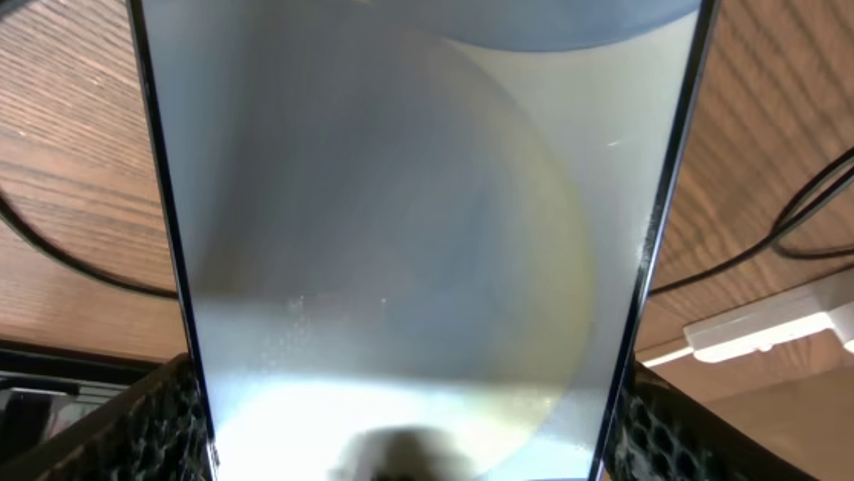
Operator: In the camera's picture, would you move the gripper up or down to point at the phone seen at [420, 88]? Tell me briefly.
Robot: Camera frame says up.
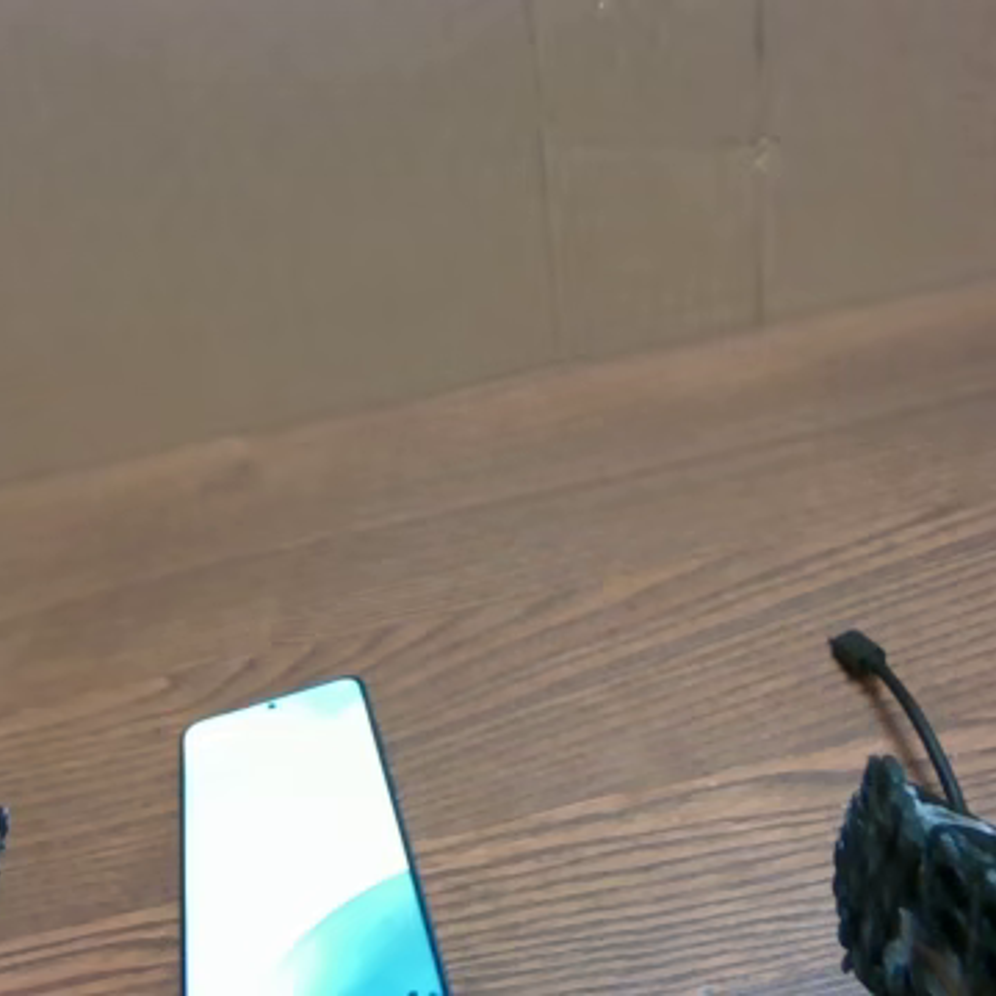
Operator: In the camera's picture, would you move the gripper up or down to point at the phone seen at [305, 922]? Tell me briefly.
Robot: Camera frame says down.
